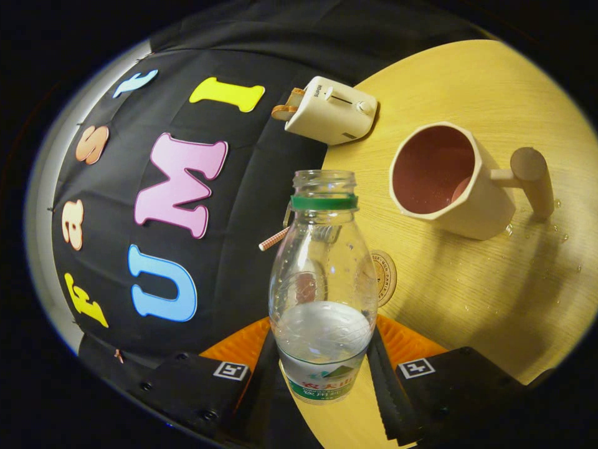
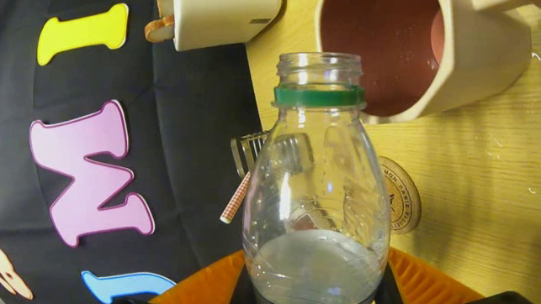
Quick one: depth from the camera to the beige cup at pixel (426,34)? Approximately 146 mm.
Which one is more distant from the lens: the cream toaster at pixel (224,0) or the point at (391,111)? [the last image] It's the cream toaster at pixel (224,0).
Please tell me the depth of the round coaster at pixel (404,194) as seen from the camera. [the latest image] It's roughly 238 mm from the lens.
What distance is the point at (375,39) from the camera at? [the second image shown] Roughly 135 mm.
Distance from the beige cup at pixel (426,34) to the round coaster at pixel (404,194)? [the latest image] The distance is about 168 mm.
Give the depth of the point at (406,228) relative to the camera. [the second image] 247 mm from the camera.
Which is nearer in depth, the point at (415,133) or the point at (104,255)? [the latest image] It's the point at (415,133).
